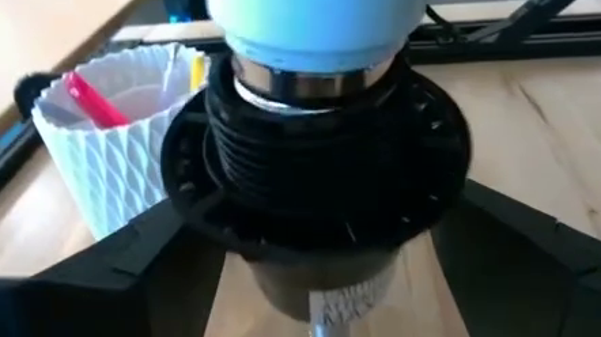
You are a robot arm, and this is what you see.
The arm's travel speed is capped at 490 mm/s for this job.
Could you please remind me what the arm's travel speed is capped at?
490 mm/s

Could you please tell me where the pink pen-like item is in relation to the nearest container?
Inside the white textured cup

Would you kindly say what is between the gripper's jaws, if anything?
A dark, cylindrical object with a wide black ring around it is between the jaws.

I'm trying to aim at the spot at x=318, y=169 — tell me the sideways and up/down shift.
Left: 0.6 cm, then up: 2.1 cm.

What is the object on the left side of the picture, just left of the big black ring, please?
A white patterned cup

